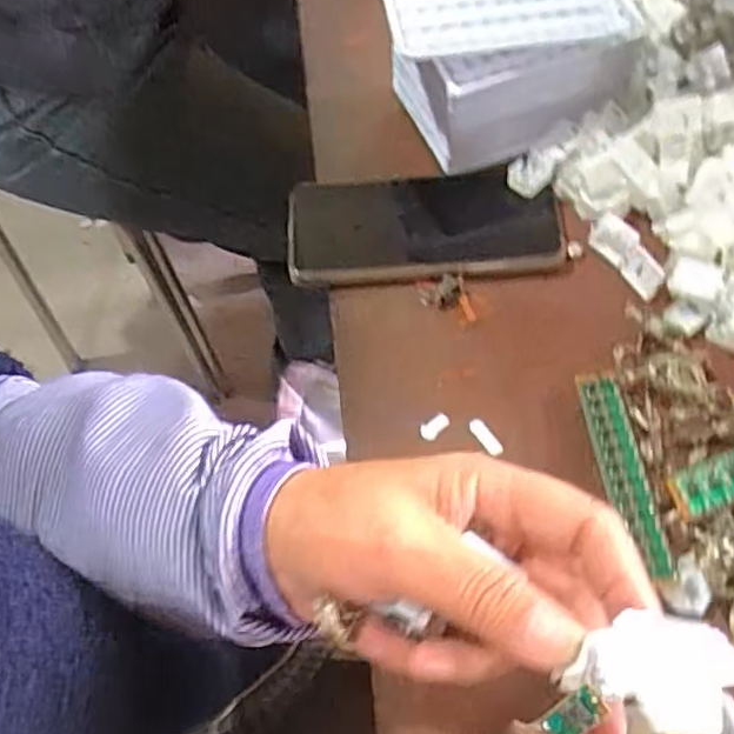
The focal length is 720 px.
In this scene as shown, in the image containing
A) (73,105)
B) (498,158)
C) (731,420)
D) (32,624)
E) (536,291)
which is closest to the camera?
(32,624)

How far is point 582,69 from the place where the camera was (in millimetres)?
478

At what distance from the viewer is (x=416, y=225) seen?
543 millimetres

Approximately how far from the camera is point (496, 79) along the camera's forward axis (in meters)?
0.469

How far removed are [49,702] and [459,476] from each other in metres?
0.160

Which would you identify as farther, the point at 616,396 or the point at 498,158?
the point at 498,158

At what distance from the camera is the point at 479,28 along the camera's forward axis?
18.50 inches

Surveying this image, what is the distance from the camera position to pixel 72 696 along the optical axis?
239mm

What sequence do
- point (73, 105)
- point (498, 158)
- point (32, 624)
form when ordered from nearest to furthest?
point (32, 624), point (498, 158), point (73, 105)

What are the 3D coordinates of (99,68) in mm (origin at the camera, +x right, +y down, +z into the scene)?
(-264, -281, 798)

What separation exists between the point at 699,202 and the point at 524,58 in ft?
0.437

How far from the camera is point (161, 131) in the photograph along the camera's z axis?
33.28 inches

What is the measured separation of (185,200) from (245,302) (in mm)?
660

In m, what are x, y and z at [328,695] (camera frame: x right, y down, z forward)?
(-0.049, 0.417, 0.848)

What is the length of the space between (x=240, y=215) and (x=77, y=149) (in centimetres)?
18.0

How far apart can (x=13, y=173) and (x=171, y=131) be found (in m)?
0.192

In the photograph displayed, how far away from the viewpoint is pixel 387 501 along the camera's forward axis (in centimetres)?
23.5

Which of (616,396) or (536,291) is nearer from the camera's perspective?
(616,396)

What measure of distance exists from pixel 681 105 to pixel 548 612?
354 millimetres

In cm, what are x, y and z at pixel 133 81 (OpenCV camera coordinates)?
(-23.4, -27.4, 80.9)

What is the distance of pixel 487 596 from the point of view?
0.211 m

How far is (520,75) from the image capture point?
18.51 inches

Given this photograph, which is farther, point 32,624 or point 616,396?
point 616,396
